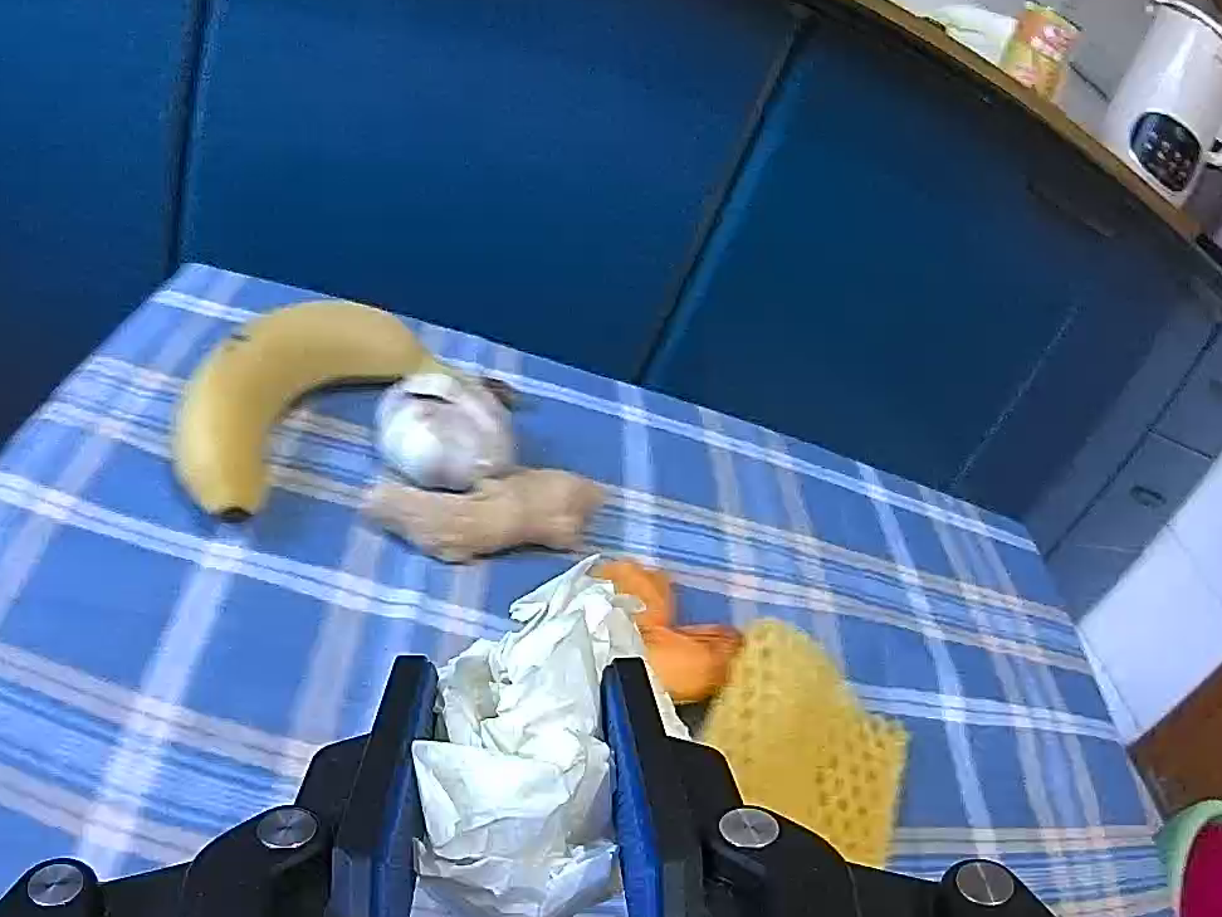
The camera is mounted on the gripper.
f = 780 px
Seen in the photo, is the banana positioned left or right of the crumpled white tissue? left
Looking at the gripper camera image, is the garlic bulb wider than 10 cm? no
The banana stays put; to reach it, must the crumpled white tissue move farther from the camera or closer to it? farther
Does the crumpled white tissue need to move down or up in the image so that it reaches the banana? up
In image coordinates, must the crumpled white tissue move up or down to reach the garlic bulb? up
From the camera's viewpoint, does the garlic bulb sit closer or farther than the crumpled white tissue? farther
